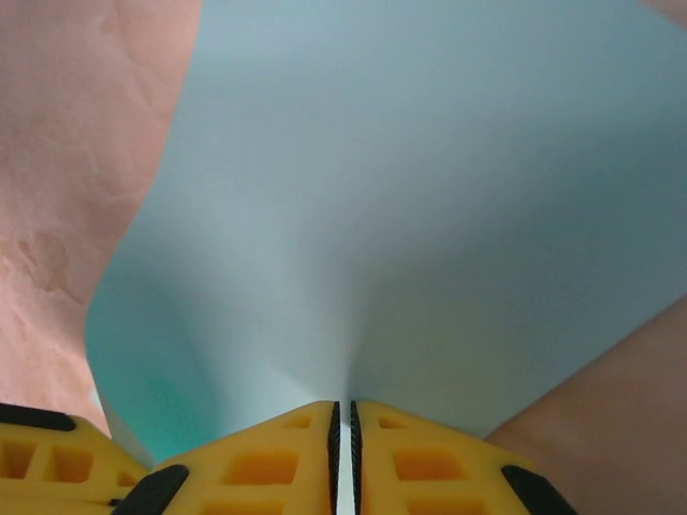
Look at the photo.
The spot at pixel (250, 356) lies at roughly 111 millimetres from the camera.
In this photo, of the spot at pixel (163, 320) and the sheet at (430, 193), the more distant one is the spot at pixel (163, 320).
The straight-line distance between the spot at pixel (250, 356) and the sheet at (430, 193) is 66 millimetres.
Looking through the camera, the spot at pixel (588, 450) is about 71 millimetres away.
The spot at pixel (388, 39) and the spot at pixel (163, 320) are 102 millimetres apart.
For the spot at pixel (388, 39) versus the spot at pixel (277, 387), closer to the camera is the spot at pixel (388, 39).
The segment joining the spot at pixel (200, 333) and the spot at pixel (588, 450) has a length of 97 millimetres.
The distance separating the spot at pixel (277, 387) and the spot at pixel (649, 382) is roughly 79 millimetres.
